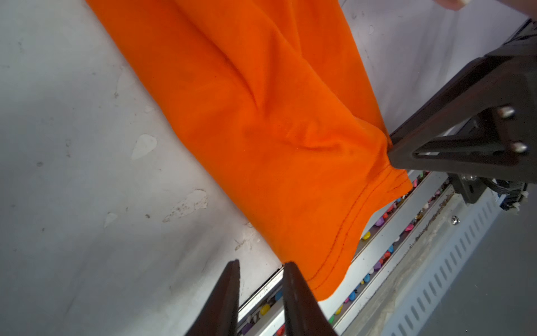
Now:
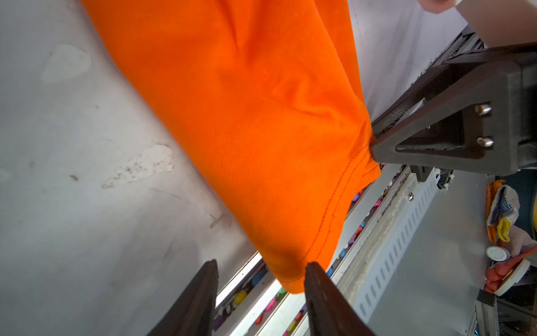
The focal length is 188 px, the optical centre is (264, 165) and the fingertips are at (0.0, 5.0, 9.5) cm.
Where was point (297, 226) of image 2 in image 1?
[310, 244]
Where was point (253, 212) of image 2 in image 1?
[273, 234]
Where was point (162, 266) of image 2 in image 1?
[200, 277]
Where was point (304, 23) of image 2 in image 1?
[304, 84]
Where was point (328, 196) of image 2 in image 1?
[342, 218]
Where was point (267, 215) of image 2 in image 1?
[284, 236]
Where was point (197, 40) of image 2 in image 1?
[228, 111]
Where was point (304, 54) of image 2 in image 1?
[307, 106]
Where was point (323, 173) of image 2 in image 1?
[336, 198]
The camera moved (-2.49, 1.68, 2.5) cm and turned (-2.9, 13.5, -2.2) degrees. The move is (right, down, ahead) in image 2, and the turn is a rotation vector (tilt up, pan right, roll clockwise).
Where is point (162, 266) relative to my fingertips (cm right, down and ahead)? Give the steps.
Same point in image 1: (200, 277)
Lens distortion: small
Without the rotation = (200, 277) rotated by (2.9, -13.5, 2.2) degrees = (143, 273)
Shift in x = 143 - 162 = -19 px
Pixels from centre = 143 - 264 = -121 px
Depth = (focal length · move right - pixels from centre · move ahead) / shift = (188 · (-2.49) - (-121) · 2.5) / (-19) = (-468.12 - (-302.5)) / (-19) = -165.62 / (-19) = 8.7 cm
Right of the camera ≈ -4.8 cm
Down from the camera ≈ 4.4 cm
From the fingertips = (right, down, depth) - fingertips = (-4.8, 4.4, 8.7) - (0.0, 5.0, 9.5) = (-4.8, -0.6, -0.8) cm
If I closed now, would that point be between the fingertips? maybe
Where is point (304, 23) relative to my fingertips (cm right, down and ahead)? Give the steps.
Same point in image 1: (304, 84)
Lens distortion: small
Without the rotation = (304, 84) rotated by (2.9, -13.5, 2.2) degrees = (263, 75)
Shift in y = 75 - 23 = 52 px
Pixels from centre = 75 - 165 = -90 px
Depth = (focal length · move down - pixels from centre · move ahead) / shift = (188 · 1.68 - (-90) · 2.5) / 52 = (315.84 - (-225)) / 52 = 540.84 / 52 = 10.4 cm
Right of the camera ≈ 2.2 cm
Down from the camera ≈ -7.4 cm
From the fingertips = (right, down, depth) - fingertips = (2.2, -7.4, 10.4) - (0.0, 5.0, 9.5) = (2.2, -12.4, 0.9) cm
If I closed now, would that point be between the fingertips? no
